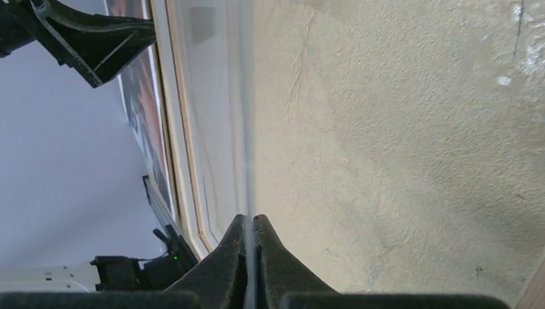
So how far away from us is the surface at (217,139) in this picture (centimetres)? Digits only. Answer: 33.0
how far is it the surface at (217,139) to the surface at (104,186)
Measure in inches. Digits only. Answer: 23.1
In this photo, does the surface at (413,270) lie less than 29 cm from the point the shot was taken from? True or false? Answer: true
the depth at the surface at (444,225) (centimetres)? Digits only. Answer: 13.5
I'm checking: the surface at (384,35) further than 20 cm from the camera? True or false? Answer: false
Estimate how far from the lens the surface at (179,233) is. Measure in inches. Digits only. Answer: 25.4
